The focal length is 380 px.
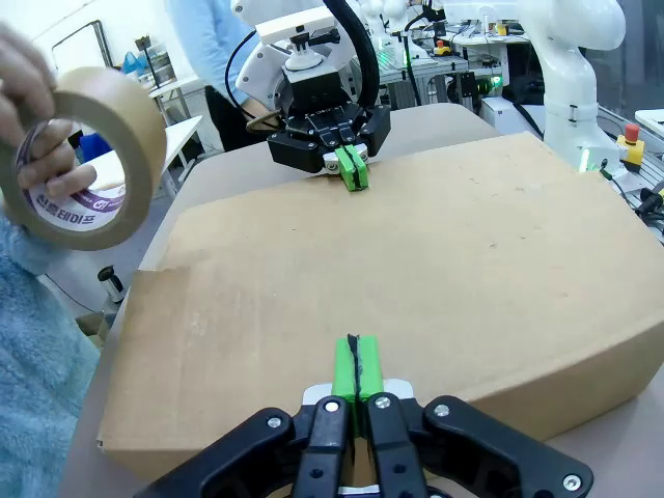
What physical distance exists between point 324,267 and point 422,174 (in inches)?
5.09

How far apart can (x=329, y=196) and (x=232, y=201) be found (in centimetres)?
9.6

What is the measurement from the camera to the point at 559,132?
601mm

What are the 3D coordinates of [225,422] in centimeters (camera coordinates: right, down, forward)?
(-4.6, 7.4, 15.0)

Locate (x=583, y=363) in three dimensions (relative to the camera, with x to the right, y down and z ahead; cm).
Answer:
(11.9, 5.1, 14.3)

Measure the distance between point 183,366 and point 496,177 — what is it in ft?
0.855

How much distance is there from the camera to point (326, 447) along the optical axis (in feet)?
0.286

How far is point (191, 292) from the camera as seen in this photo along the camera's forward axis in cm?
24.7

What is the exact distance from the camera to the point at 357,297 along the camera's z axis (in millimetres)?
210

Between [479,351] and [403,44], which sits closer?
[479,351]

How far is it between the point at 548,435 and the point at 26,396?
474mm

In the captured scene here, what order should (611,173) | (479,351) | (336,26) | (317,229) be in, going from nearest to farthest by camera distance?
(479,351) → (317,229) → (336,26) → (611,173)

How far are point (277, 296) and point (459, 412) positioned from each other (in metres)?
0.148

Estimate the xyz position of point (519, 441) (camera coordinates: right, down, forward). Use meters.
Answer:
(0.048, 0.048, 0.080)

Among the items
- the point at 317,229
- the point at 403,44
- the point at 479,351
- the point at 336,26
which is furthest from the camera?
the point at 403,44

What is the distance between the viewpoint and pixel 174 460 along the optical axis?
0.156 metres

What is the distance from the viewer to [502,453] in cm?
7.7

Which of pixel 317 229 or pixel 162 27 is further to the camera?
pixel 162 27

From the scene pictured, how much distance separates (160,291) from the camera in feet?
0.837

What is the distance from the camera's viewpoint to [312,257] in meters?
0.247

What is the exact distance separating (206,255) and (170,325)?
71 millimetres

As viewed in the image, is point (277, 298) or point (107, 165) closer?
point (277, 298)

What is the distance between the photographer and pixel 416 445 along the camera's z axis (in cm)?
9.5
